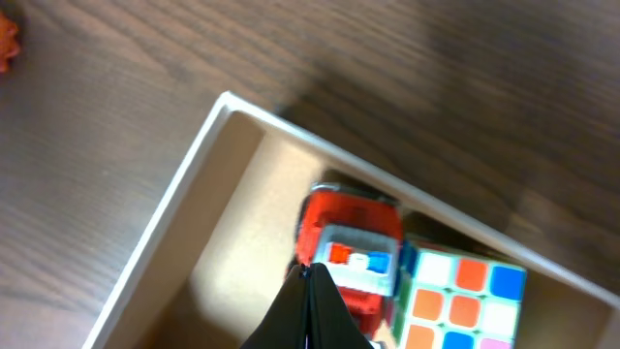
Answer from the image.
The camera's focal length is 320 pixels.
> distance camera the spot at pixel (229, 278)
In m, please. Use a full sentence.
The camera's distance to the spot at pixel (229, 278) comes out to 0.222 m.
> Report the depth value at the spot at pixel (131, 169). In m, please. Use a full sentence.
The estimated depth of the spot at pixel (131, 169) from the camera is 0.225 m.
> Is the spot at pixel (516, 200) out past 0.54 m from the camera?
No.
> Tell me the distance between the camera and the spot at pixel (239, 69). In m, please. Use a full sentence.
The spot at pixel (239, 69) is at a depth of 0.224 m.
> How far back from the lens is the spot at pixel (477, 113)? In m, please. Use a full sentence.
The spot at pixel (477, 113) is at a depth of 0.221 m.
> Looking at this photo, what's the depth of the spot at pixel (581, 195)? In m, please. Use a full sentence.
The spot at pixel (581, 195) sits 0.219 m from the camera.
